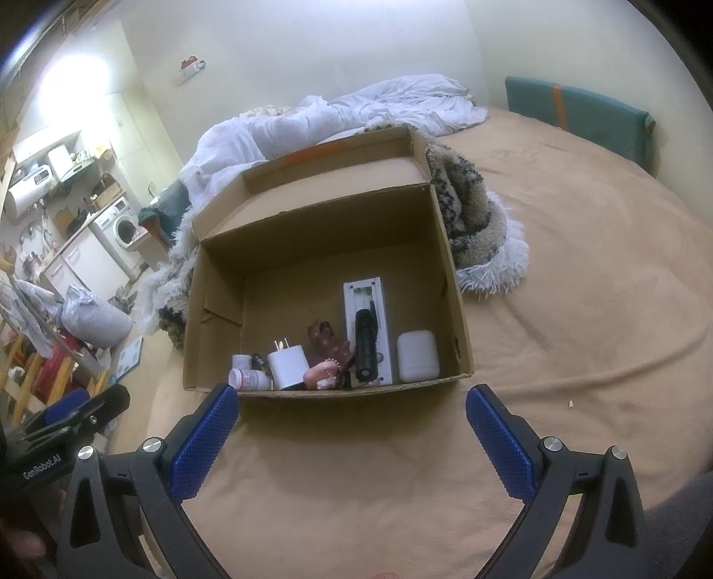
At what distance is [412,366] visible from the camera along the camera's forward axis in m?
0.276

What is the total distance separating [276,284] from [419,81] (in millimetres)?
1561

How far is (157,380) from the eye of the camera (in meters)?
1.071

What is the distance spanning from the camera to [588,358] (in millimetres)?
217

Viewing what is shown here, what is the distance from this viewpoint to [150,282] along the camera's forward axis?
0.440 meters

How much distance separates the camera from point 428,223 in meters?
0.297

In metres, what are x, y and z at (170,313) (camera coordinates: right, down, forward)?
(-0.291, 0.007, 0.364)

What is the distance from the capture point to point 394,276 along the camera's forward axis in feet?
1.081

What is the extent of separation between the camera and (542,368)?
235mm

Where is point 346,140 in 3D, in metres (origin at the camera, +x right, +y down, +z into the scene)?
(-0.014, -0.260, 0.369)

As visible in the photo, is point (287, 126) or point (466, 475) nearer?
point (466, 475)

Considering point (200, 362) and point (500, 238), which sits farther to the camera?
point (500, 238)

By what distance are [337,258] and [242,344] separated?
17.7 cm

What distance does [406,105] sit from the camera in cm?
107.8

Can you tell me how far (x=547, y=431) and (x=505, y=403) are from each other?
0.176 ft

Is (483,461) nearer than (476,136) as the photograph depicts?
Yes

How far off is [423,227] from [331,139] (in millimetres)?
751

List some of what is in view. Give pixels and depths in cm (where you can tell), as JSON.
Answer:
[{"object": "white earbud case", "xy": [417, 356], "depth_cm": 27.8}, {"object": "white charger plug", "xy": [288, 363], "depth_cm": 29.3}, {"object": "black flashlight", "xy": [365, 342], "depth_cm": 25.7}, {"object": "teal cushion", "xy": [578, 112]}, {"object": "open cardboard box", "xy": [449, 276], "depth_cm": 22.3}]
